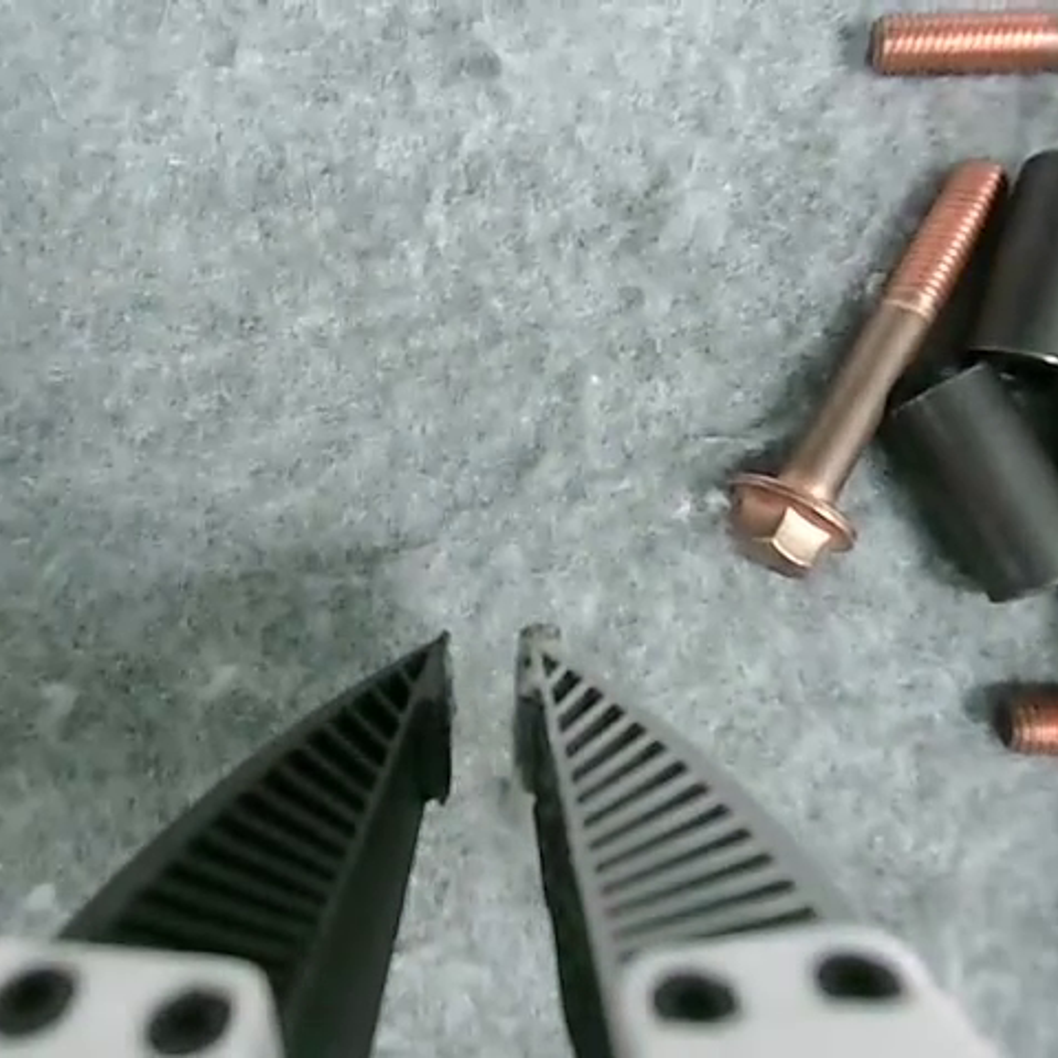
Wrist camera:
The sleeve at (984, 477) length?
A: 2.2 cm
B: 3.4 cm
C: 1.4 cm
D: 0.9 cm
B
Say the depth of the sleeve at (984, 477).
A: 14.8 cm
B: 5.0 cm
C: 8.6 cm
A
